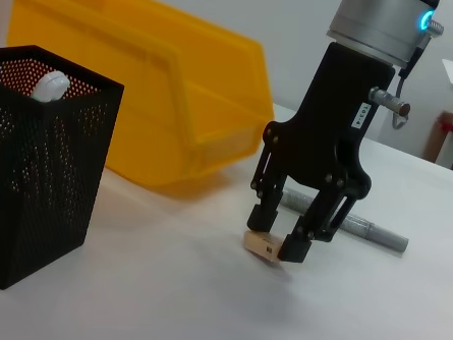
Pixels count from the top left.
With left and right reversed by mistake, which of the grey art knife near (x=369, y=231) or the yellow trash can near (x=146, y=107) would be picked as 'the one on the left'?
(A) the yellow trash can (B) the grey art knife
B
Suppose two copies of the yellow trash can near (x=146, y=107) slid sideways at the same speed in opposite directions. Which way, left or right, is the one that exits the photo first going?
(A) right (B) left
B
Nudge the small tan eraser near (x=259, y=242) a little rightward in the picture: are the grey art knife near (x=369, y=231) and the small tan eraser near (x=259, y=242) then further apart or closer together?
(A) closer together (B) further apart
A
